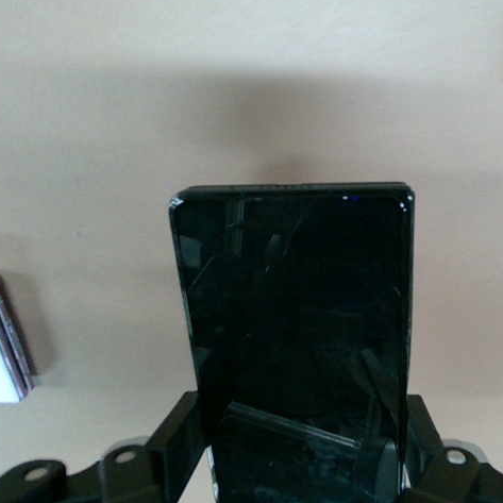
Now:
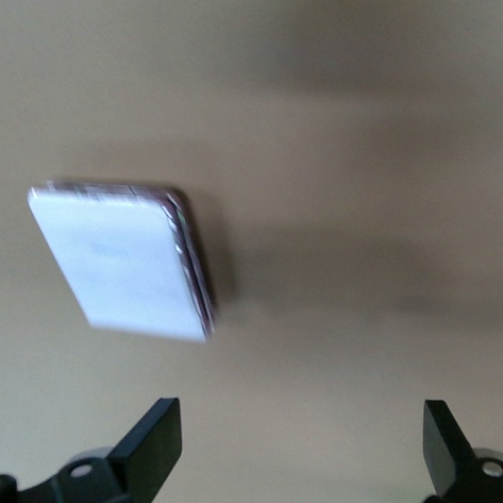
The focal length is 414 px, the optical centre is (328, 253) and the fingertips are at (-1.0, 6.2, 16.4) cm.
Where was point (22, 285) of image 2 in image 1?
out of view
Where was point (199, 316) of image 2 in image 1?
[12, 377]
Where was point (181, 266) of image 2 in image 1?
out of view
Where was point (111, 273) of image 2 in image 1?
out of view
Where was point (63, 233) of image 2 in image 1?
out of view
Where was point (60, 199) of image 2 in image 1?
out of view
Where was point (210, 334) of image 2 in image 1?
[24, 393]
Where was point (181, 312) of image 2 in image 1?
out of view
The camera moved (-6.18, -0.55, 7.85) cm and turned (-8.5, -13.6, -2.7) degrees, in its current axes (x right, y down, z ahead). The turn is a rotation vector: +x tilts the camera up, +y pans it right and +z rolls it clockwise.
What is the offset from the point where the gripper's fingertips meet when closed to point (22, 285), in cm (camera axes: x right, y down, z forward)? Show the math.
Match in image 1: out of view, so can't triangulate
Depth by eye ≈ 24.8 cm
Right of the camera ≈ -18.6 cm
Down from the camera ≈ 1.9 cm
Offset = (right, down, depth) - fingertips = (-18.6, 1.9, 24.8) - (-1.0, 6.2, 16.4) = (-17.6, -4.3, 8.4) cm
Is that point where the fingertips would close? no
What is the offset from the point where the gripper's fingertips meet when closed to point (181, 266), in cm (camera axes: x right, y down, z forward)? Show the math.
Match in image 1: out of view, so can't triangulate
Depth by eye ≈ 19.9 cm
Right of the camera = (x - centre x) * depth / focal length = (181 - 328) * 19.9 / 414 = -7.1 cm
Down from the camera = (y - centre y) * depth / focal length = (266 - 253) * 19.9 / 414 = 0.6 cm
Offset = (right, down, depth) - fingertips = (-7.1, 0.6, 19.9) - (-1.0, 6.2, 16.4) = (-6.1, -5.6, 3.5) cm
Is that point where the fingertips would close? no
